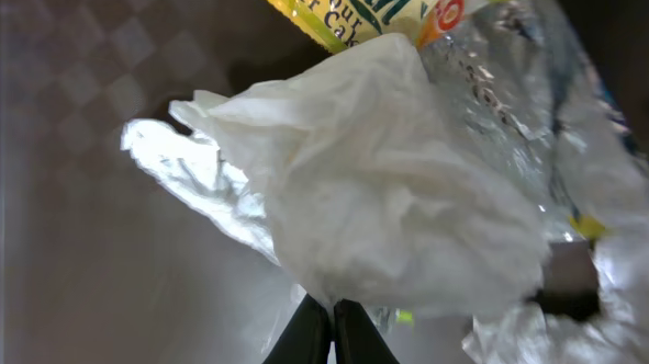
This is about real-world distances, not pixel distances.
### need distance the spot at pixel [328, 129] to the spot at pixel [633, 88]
8.9 centimetres.

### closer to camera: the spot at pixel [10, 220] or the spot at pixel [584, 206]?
The spot at pixel [584, 206].

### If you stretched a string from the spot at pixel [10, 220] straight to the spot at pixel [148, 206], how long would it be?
6.2 centimetres.

